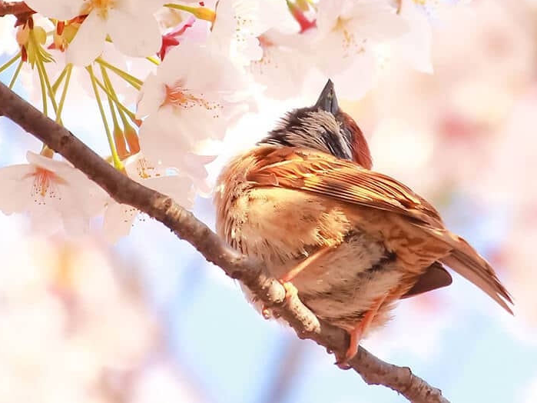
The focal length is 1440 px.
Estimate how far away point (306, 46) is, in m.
0.40
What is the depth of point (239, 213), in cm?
51.1
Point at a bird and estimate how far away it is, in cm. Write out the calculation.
Location: (338, 223)
Endpoints: (237, 156), (511, 313)
Size in the image = √((511 − 237)² + (313 − 156)²) = 316 px
True size ≈ 10.7 cm
Distance from the camera = focal length × true size ÷ size in the image = 1440 × 10.7 ÷ 316 = 48.8 cm
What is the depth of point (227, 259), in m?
0.36
